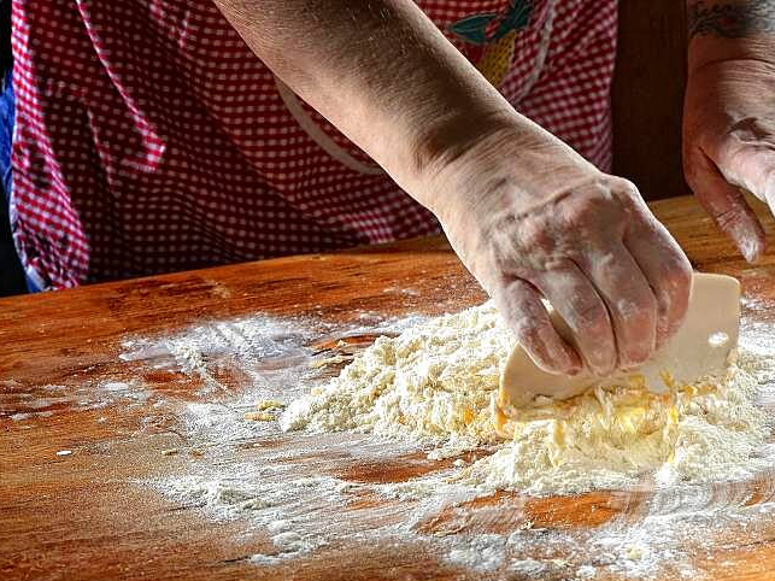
Which of these is bigger in the real scene: the pile of flour or the white plastic dough scraper?
The pile of flour
